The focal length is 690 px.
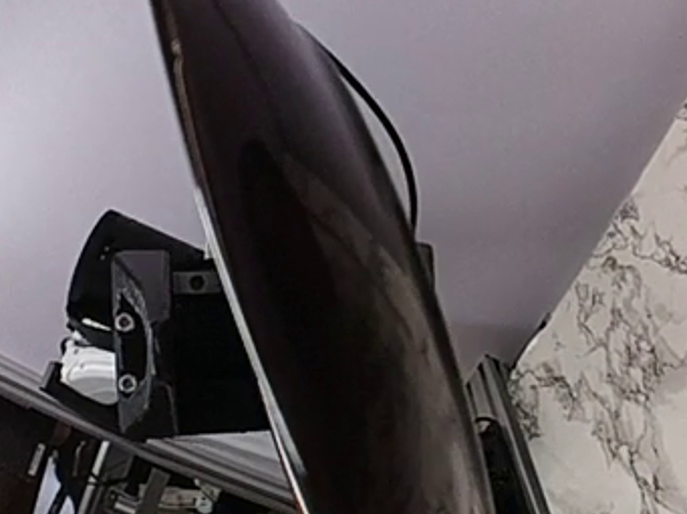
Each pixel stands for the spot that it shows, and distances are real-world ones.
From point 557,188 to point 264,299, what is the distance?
2.282 ft

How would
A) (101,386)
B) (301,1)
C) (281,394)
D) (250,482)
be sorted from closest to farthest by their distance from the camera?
(281,394)
(101,386)
(301,1)
(250,482)

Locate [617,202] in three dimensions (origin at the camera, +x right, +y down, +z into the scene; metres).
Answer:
(0.298, -0.059, 0.716)

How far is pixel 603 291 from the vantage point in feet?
2.021

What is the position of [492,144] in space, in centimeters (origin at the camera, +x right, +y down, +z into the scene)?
(15.3, -11.7, 69.9)

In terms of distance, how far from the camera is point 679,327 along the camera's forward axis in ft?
1.583

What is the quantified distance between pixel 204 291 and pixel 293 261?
0.212 meters

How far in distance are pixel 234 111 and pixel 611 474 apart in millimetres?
505

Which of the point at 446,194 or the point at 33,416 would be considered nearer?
the point at 446,194

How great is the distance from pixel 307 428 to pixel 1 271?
32.21 inches

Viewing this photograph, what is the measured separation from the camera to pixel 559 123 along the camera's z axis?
0.686 metres

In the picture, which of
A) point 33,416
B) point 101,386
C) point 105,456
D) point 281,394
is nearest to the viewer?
point 281,394

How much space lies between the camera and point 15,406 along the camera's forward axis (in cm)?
89.1

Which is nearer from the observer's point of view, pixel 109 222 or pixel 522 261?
pixel 109 222

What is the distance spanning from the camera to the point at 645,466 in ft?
1.488

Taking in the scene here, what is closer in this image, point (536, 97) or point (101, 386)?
point (101, 386)

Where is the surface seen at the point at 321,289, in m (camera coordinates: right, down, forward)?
(-0.002, 0.003, 0.069)

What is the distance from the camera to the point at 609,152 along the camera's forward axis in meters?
0.695

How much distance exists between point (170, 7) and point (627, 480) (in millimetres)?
496

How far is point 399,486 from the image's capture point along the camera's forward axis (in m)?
0.069

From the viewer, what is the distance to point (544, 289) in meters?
0.757

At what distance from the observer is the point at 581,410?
56.8 centimetres

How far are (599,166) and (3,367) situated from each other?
2.481 feet
